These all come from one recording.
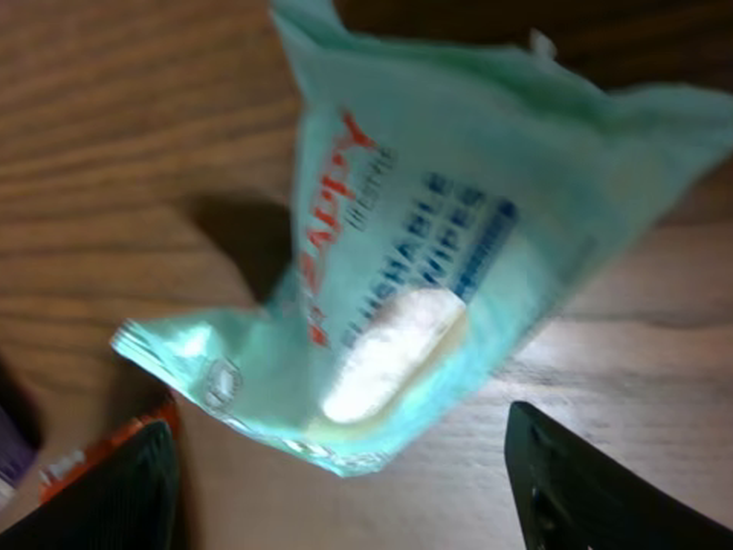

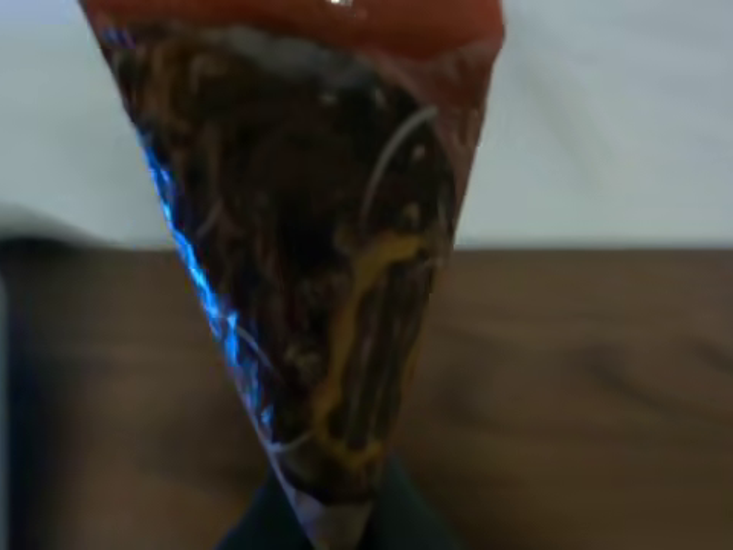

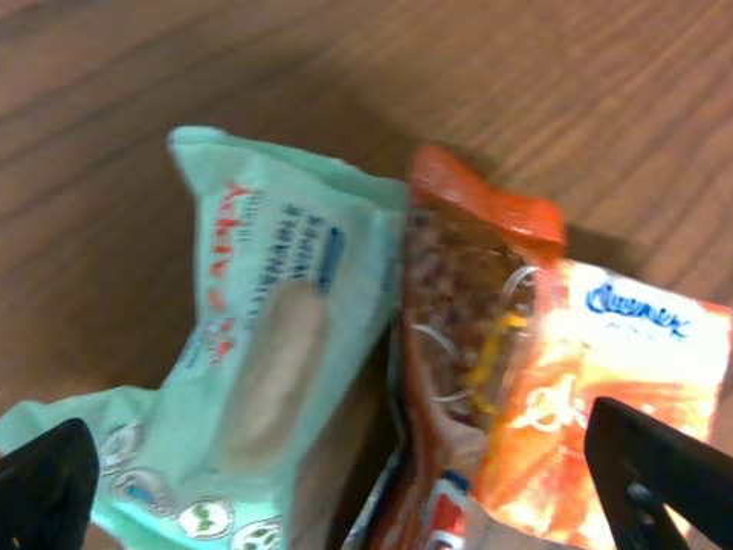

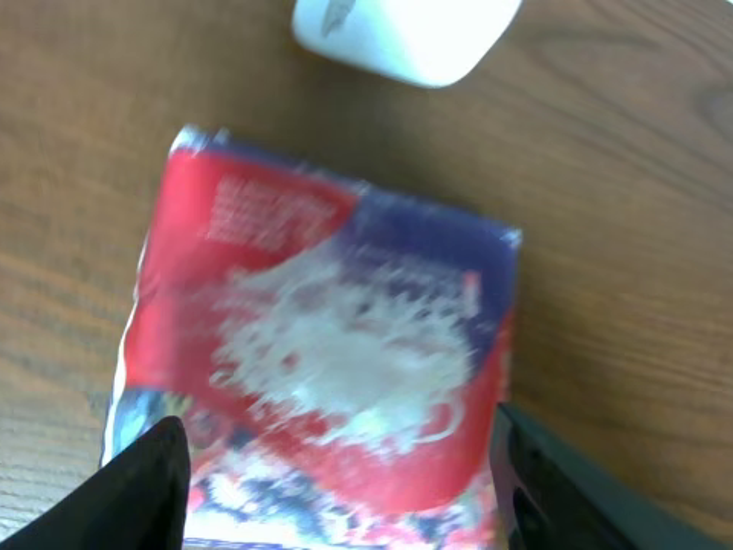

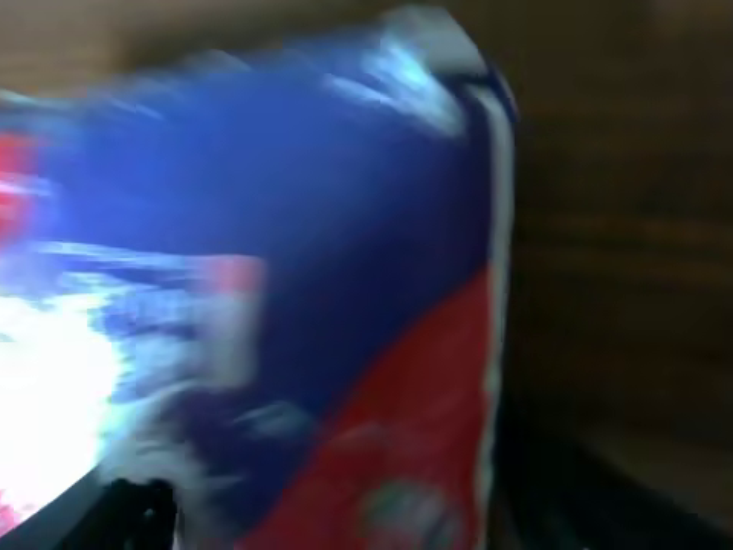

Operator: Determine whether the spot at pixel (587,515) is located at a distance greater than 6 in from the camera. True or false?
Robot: False.
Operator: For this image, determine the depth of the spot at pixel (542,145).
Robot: About 4 in.
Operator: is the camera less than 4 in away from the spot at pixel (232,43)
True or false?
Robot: False.
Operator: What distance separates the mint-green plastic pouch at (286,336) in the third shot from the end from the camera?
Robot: About 4 in.
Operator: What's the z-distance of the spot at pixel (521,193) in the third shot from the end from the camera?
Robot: About 7 in.
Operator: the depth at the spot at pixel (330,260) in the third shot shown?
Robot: About 5 in.
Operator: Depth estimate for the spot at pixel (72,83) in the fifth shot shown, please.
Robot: About 7 in.
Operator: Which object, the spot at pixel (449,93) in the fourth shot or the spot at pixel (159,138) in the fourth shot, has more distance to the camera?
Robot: The spot at pixel (449,93) in the fourth shot.
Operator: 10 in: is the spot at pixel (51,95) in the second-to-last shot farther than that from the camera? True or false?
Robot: False.
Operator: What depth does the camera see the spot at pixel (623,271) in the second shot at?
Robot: About 13 in.
